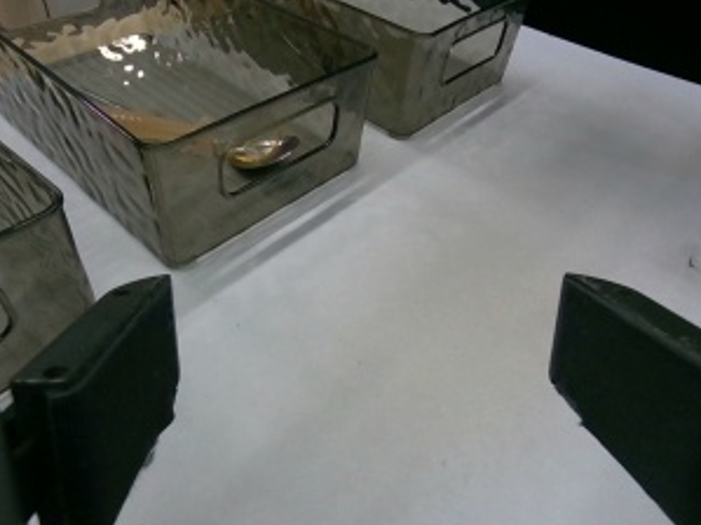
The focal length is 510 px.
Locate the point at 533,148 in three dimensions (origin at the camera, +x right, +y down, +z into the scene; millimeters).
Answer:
(134, -84, 383)

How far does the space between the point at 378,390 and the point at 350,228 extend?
0.106m

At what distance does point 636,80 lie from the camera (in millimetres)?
486

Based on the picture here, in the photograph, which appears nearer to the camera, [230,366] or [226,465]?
[226,465]

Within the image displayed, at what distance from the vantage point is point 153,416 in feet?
0.275

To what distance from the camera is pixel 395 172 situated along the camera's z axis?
34.2 centimetres

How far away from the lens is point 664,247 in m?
0.319

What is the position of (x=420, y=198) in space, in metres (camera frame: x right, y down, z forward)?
(0.044, -0.041, 0.327)

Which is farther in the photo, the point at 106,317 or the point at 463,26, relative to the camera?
the point at 463,26

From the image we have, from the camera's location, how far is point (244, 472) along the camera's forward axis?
0.195m

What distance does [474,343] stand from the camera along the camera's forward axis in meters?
0.251

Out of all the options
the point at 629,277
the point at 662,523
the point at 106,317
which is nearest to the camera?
the point at 106,317

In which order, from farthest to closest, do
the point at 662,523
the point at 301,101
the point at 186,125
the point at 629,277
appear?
the point at 186,125
the point at 629,277
the point at 301,101
the point at 662,523

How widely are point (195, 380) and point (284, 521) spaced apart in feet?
0.233

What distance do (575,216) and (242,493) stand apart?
0.259m

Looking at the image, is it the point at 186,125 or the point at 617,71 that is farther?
the point at 617,71

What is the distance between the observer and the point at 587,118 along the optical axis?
0.424 meters

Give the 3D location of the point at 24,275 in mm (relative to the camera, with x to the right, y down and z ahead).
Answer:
(-120, 5, 181)

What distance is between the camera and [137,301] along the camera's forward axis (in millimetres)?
83

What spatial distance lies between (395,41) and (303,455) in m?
0.257

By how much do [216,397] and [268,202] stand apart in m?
0.117

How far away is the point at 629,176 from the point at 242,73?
291 mm

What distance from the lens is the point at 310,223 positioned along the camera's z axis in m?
0.298
